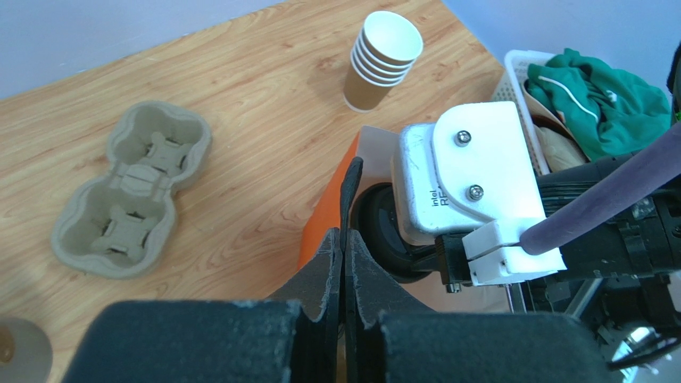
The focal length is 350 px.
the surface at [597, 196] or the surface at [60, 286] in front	the surface at [597, 196]
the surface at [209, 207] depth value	46.1 cm
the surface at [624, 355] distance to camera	55.5 cm
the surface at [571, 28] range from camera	67.5 cm
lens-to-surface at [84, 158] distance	43.9 cm
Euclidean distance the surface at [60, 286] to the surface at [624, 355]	80.7 cm
